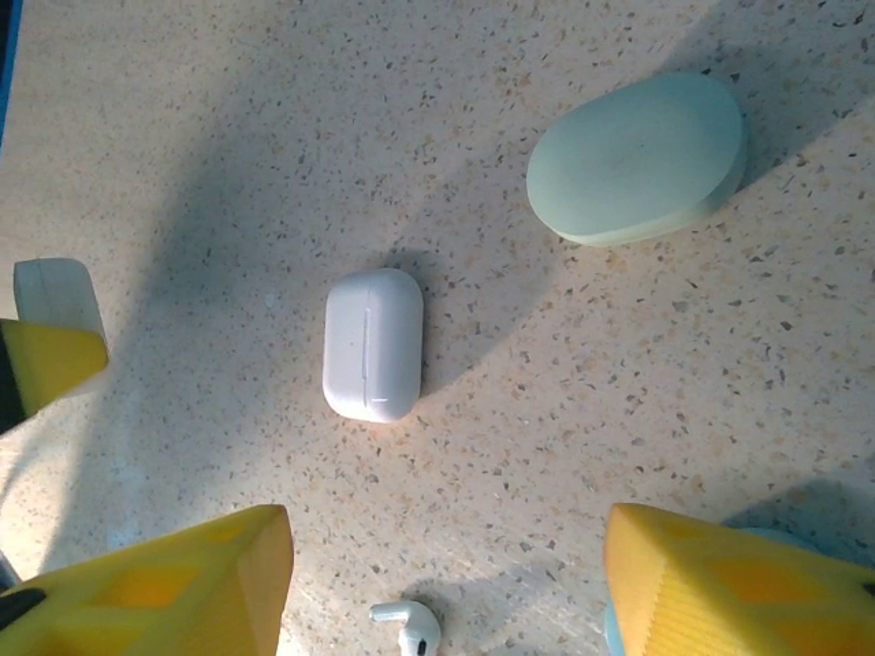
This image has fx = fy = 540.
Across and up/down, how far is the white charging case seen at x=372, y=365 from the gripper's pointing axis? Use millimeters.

Move the gripper 27 mm left and 27 mm down.

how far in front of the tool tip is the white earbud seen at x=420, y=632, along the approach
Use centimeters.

5.5 cm.

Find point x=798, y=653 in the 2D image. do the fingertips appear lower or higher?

The fingertips are higher in the 2D image.

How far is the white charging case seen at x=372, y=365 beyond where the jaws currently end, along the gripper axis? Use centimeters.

The white charging case seen at x=372, y=365: 10.5 cm.

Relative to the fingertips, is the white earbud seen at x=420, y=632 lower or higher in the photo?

In the photo, the white earbud seen at x=420, y=632 appears lower than the fingertips.

